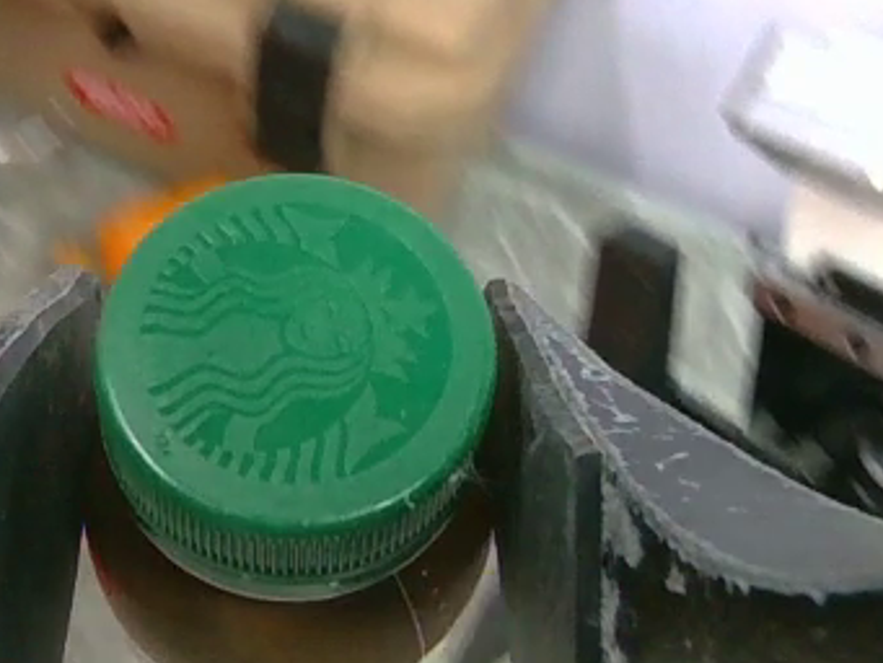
Operator: Laying a cloth over one half of the frame, right or left, which half leaves the green cap seen at [291, 330] covered?
Robot: Left
Operator: Which way should the camera pan to push the green cap seen at [291, 330] further from the centre of the view, left or right?
Robot: Right
Operator: Sliding the bottle seen at [291, 521] straight sideways out of the frame, which way is the longer trip, left or right?
Robot: Right
Operator: Rotate the picture 90 degrees anticlockwise: which edge, top or bottom, is the bottle seen at [291, 521] now closer to?
Robot: Bottom
